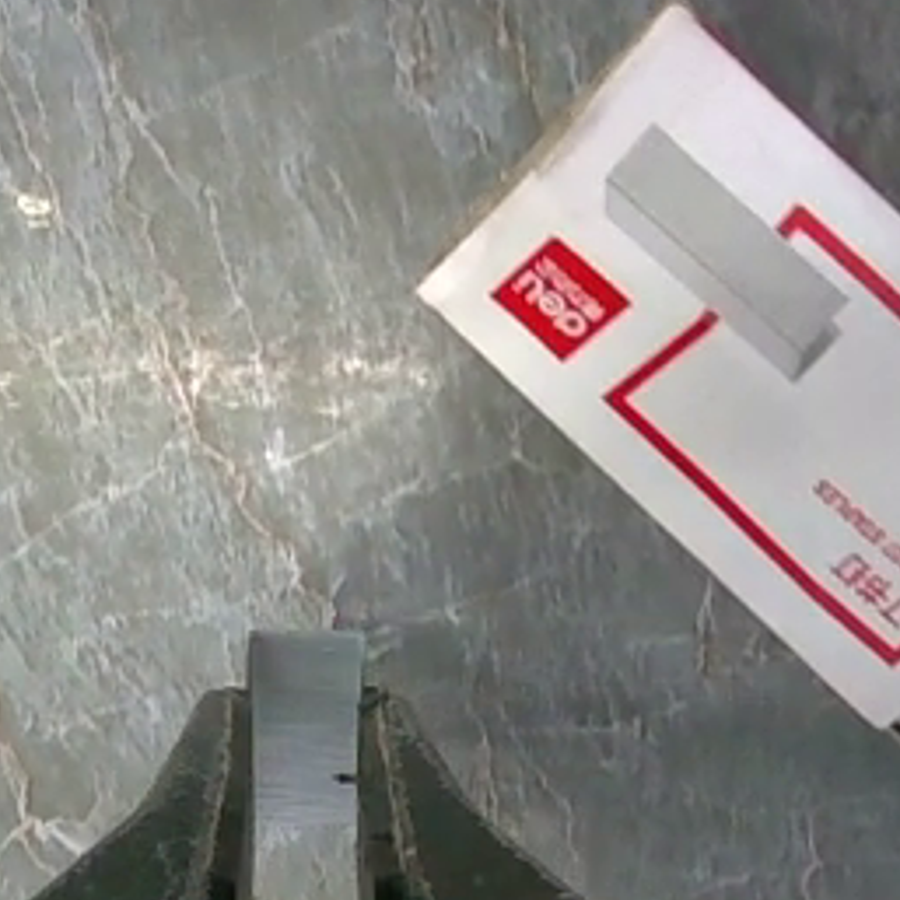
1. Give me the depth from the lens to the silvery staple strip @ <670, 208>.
roughly 12 cm
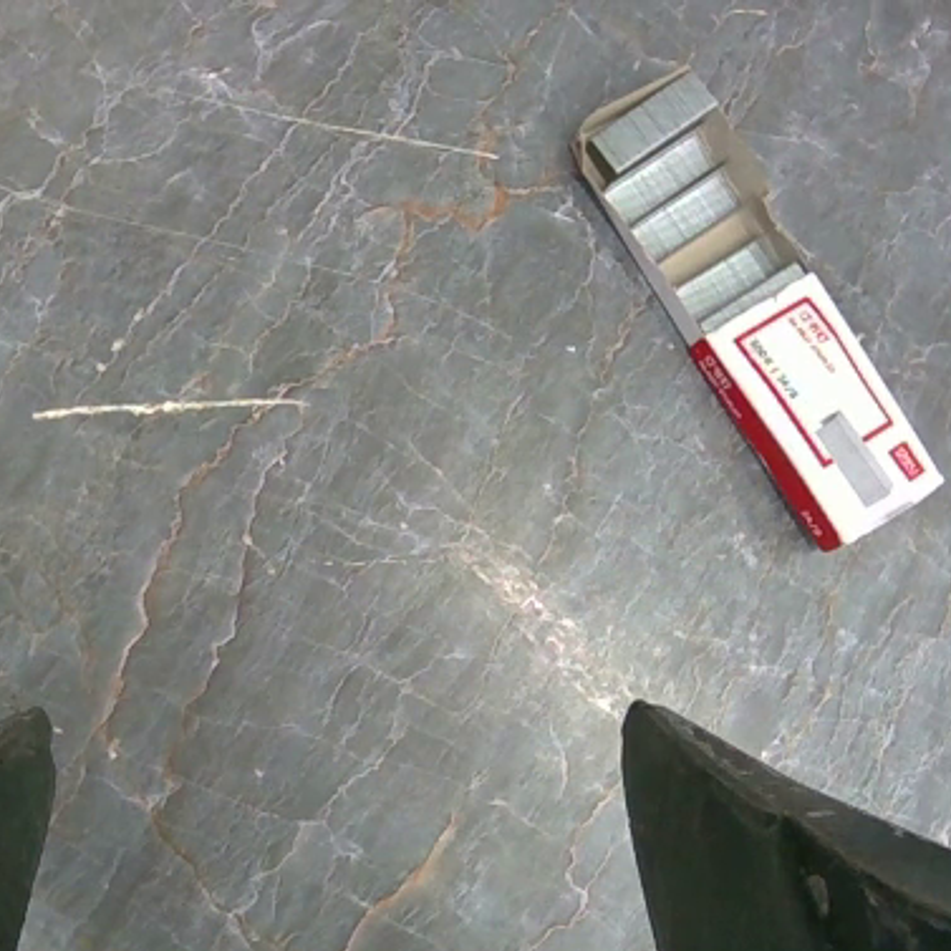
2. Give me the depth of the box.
roughly 28 cm
